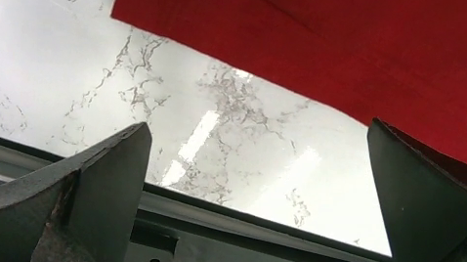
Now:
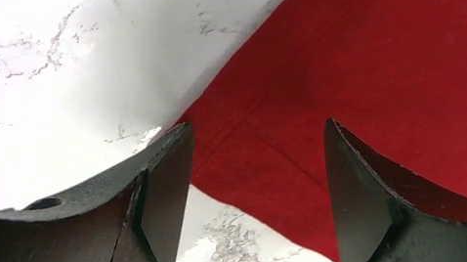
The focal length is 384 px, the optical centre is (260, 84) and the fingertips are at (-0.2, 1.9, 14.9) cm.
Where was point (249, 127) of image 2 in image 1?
out of view
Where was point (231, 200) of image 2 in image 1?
[213, 52]
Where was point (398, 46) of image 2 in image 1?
out of view
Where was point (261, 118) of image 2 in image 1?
out of view
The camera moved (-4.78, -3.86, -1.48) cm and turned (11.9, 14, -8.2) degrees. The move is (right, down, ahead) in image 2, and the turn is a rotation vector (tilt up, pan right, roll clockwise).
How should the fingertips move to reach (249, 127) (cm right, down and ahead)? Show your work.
Same point in image 1: out of view, so can't triangulate
Estimated depth ≈ 16.0 cm
Right of the camera = (x - centre x) * depth / focal length = (249 - 260) * 16.0 / 384 = -0.5 cm
Down from the camera = (y - centre y) * depth / focal length = (127 - 84) * 16.0 / 384 = 1.8 cm
Offset = (right, down, depth) - fingertips = (-0.5, 1.8, 16.0) - (-0.2, 1.9, 14.9) = (-0.3, -0.1, 1.1) cm
If I closed now, would that point be between the fingertips? maybe
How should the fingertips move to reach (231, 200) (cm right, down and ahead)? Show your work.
Same point in image 1: (213, 52)
Lens distortion: small
Corrected for the turn = (213, 52) rotated by (-11.9, -14, 8.2) degrees = (112, 119)
Disparity in x = 112 - 231 = -119 px
Pixels from centre = 112 - 260 = -148 px
Depth = (focal length * move right - pixels from centre * move ahead) / disparity = (384 * (-4.78) - (-148) * (-1.48)) / (-119) = (-1835.52 - 219.04) / (-119) = -2054.56 / (-119) = 17.3 cm
Right of the camera = (x - centre x) * depth / focal length = (231 - 260) * 17.3 / 384 = -1.3 cm
Down from the camera = (y - centre y) * depth / focal length = (200 - 84) * 17.3 / 384 = 5.2 cm
Offset = (right, down, depth) - fingertips = (-1.3, 5.2, 17.3) - (-0.2, 1.9, 14.9) = (-1.1, 3.3, 2.4) cm
If I closed now, would that point be between the fingertips? no
